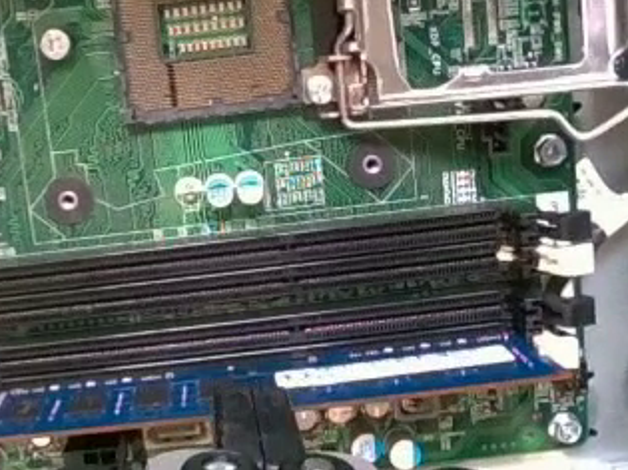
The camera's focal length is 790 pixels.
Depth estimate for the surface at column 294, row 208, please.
About 19.7 centimetres.
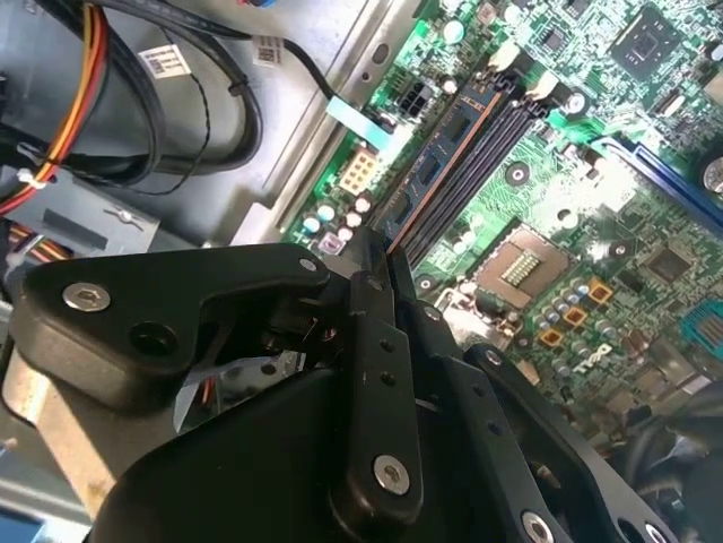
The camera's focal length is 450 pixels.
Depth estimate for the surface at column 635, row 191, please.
About 22.4 centimetres.
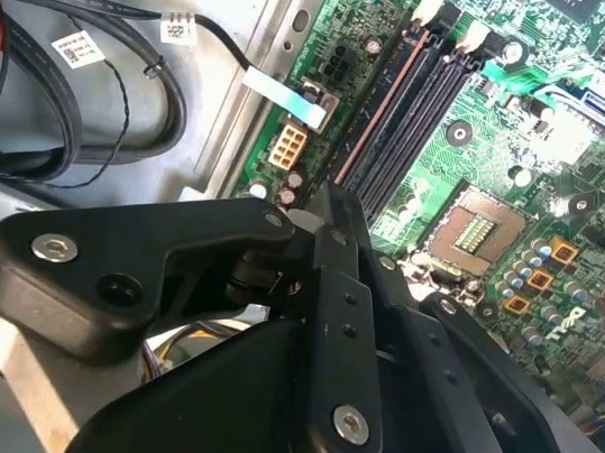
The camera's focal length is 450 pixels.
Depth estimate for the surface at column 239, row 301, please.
About 10.8 centimetres.
